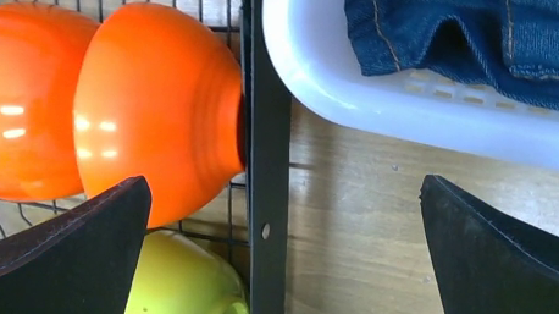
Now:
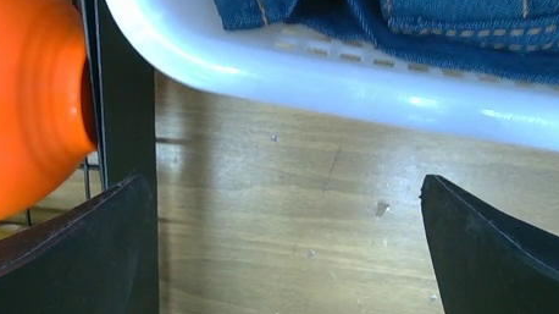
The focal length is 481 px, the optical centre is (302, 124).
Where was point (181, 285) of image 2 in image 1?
[302, 298]
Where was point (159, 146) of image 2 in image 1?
[291, 170]
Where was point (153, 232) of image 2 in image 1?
[283, 246]
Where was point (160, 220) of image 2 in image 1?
[289, 237]
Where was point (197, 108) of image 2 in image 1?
[325, 137]
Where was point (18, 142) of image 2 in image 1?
[189, 162]
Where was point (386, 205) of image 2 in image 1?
hidden
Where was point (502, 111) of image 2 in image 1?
out of view
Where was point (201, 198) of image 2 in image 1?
[326, 219]
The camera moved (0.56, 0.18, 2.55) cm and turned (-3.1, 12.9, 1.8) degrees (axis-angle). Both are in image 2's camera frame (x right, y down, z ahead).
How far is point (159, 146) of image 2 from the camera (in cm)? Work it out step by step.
In image 1: (291, 170)
Lens distortion: small
With the camera's turn undone = (291, 170) rotated by (3.1, -12.9, -1.8) degrees = (182, 147)
Shift in x = 182 - 159 = 23 px
Pixels from centre = 182 - 302 = -120 px
Depth = (focal length * move right - pixels from centre * move ahead) / shift = (481 * 0.56 - (-120) * 2.55) / 23 = (269.36 - (-306)) / 23 = 575.36 / 23 = 25.0 cm
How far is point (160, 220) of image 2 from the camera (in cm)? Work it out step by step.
In image 1: (289, 237)
Lens distortion: small
With the camera's turn undone = (289, 237) rotated by (3.1, -12.9, -1.8) degrees = (182, 215)
Shift in x = 182 - 160 = 22 px
Pixels from centre = 182 - 302 = -120 px
Depth = (focal length * move right - pixels from centre * move ahead) / shift = (481 * 0.56 - (-120) * 2.55) / 22 = (269.36 - (-306)) / 22 = 575.36 / 22 = 26.2 cm
